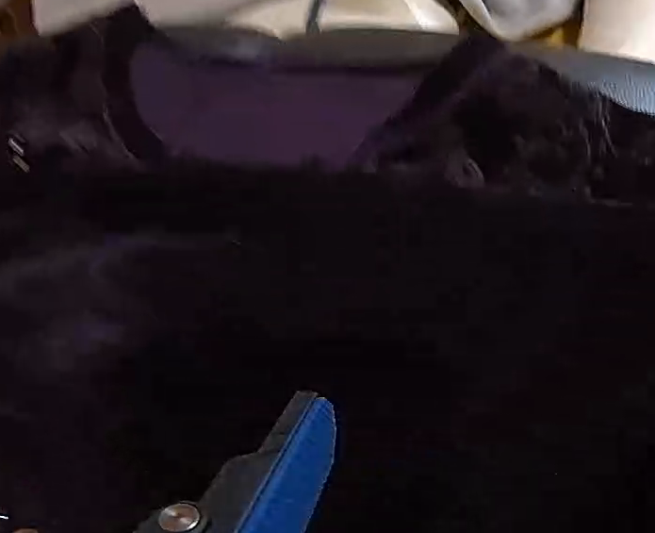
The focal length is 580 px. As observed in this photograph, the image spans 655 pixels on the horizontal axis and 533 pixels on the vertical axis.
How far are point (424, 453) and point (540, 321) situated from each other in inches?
1.93

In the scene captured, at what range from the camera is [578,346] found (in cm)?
14.7

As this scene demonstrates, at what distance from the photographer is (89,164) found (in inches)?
8.85

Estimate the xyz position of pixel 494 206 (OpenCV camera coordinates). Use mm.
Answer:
(51, -19, 174)

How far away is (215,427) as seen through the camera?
0.526 ft

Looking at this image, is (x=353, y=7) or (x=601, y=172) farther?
(x=353, y=7)

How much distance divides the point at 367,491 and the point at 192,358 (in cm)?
6.6

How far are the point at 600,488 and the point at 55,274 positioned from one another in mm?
190

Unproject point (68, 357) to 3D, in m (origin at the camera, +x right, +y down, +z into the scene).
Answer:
(-0.089, 0.030, 0.182)

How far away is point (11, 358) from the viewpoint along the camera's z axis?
0.185m

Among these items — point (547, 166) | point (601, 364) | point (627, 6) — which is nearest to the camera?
point (601, 364)

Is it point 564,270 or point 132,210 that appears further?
point 132,210

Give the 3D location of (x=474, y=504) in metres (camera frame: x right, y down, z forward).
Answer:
(0.034, 0.060, 0.135)

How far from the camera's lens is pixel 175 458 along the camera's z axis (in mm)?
158

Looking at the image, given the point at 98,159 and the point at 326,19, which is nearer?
the point at 98,159

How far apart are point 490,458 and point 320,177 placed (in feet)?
0.346

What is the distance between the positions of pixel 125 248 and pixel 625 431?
169mm

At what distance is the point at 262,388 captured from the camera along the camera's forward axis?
0.533 ft

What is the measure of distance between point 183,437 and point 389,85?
146 millimetres

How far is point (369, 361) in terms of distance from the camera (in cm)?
15.9

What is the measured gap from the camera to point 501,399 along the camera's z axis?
0.146 m

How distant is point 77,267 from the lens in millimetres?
199

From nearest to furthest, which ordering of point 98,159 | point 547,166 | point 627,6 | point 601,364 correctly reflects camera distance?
point 601,364, point 547,166, point 98,159, point 627,6
